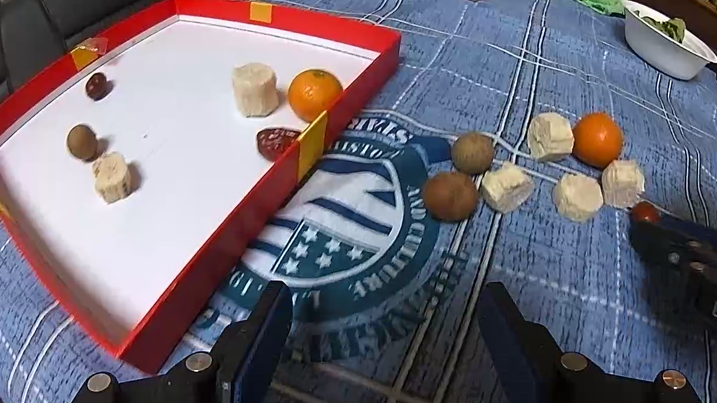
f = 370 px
If the robot turned its wrist camera as little as possible so that the red-rimmed white tray located at (135, 266) ended up dead centre, would it turn right or left?
left
If one sentence says the red-rimmed white tray located at (135, 266) is not left of centre and another says the red-rimmed white tray located at (135, 266) is not right of centre, which sentence is wrong, the first or the second?
the first
Would the test x > width / 2 evaluate to true for the white bowl located at (658, 47)?
yes
